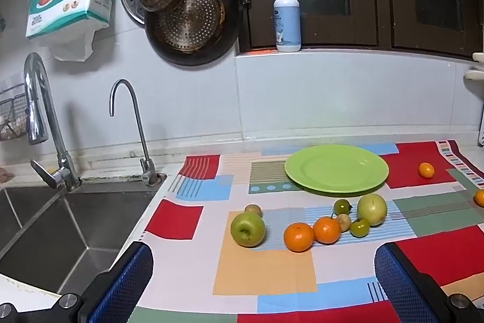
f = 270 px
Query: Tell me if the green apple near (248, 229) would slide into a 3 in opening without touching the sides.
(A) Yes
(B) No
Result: A
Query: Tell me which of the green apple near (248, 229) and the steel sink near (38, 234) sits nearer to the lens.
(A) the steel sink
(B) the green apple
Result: B
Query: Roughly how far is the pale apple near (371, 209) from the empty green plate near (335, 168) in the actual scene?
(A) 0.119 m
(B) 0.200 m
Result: B
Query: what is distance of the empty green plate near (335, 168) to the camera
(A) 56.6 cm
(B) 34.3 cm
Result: A
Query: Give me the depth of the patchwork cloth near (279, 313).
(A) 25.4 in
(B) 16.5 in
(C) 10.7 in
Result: C
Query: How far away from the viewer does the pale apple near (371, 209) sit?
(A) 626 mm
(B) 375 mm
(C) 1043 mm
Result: B
